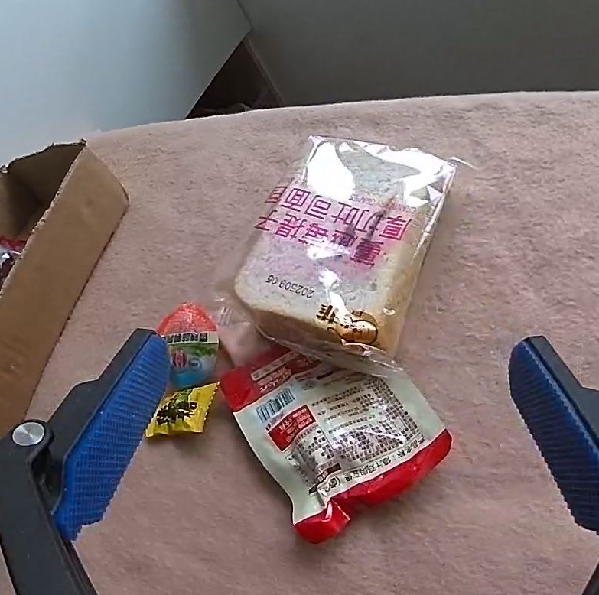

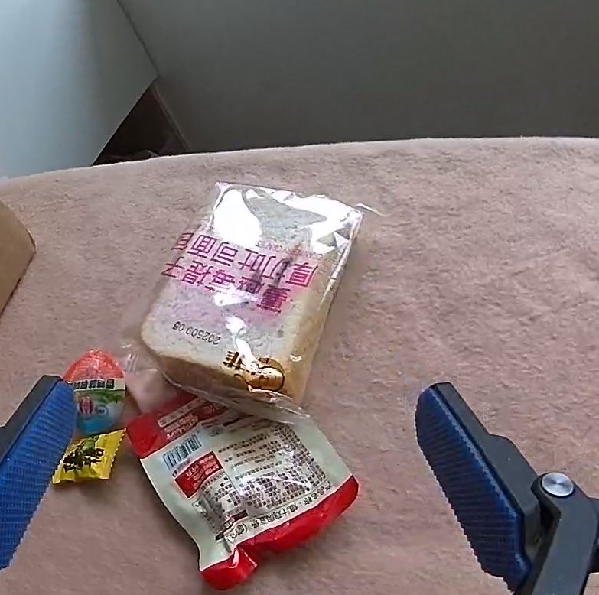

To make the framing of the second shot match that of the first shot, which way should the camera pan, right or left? left
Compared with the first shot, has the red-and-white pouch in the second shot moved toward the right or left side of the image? left
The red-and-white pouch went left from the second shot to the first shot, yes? no
